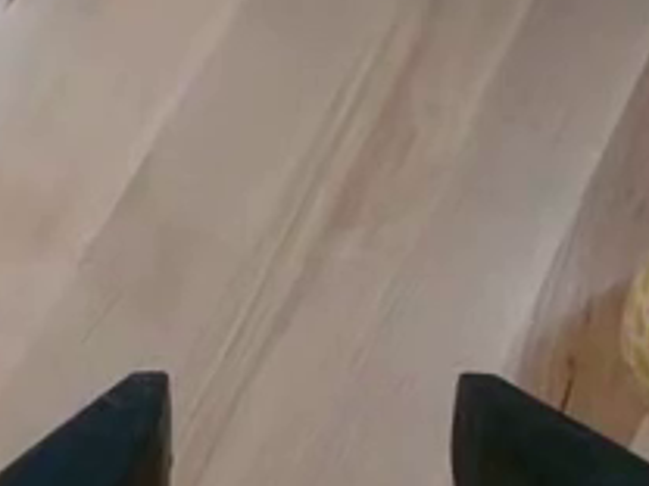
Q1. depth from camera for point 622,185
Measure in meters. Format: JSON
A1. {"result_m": 0.340}

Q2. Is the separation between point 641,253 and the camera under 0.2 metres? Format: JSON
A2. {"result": false}

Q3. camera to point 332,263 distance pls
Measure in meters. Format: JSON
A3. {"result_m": 0.329}

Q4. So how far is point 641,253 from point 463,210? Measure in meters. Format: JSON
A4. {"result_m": 0.058}

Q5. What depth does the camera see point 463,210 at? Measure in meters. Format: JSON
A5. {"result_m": 0.335}

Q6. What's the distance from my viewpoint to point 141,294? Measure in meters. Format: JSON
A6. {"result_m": 0.323}

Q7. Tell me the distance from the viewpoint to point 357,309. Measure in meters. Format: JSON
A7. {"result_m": 0.324}

